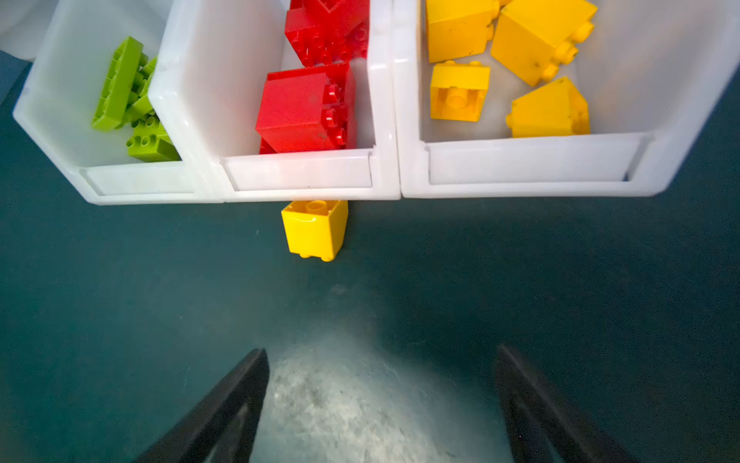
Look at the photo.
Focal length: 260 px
After mirroring the image horizontally, which of the two has the larger x coordinate, the yellow brick at (551, 111) or the red plastic brick at (306, 108)? the red plastic brick
To slide the yellow brick at (551, 111) horizontally in the image until it touches the yellow lego at (314, 220), which way does the yellow brick at (551, 111) move, right or left? left
